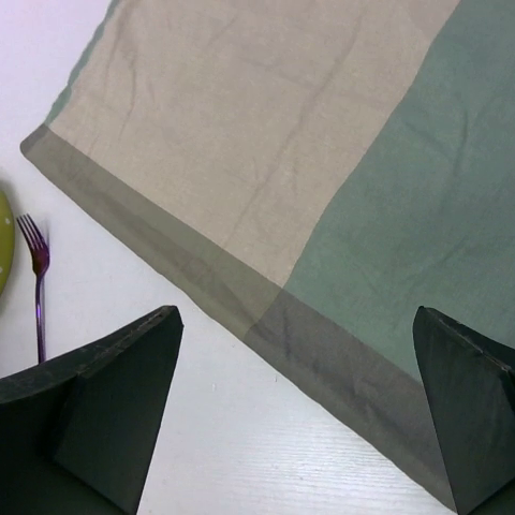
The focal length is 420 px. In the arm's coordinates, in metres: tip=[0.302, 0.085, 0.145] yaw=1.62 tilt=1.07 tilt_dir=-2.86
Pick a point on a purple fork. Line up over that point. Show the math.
Purple fork: at (37, 244)
Where the gripper would land: (379, 320)
Offset right in the image ≈ -0.343 m
Offset up in the image ≈ 0.078 m
Image right, in the arm's axes = (cos(yaw), sin(yaw)) = (cos(1.62), sin(1.62)) = (-0.049, 0.999)
Image up, in the arm's axes = (-sin(yaw), cos(yaw)) = (-0.999, -0.049)
Move = offset right * image right + offset up * image up = -0.343 * (-0.049, 0.999) + 0.078 * (-0.999, -0.049) = (-0.061, -0.346) m
Goal = tip + move = (0.302, 0.085) + (-0.061, -0.346) = (0.241, -0.261) m
Length of the move = sqrt((-0.061)^2 + (-0.346)^2) = 0.351 m
Lined up before the move (within 0.02 m)? 0.351 >= 0.02, so no
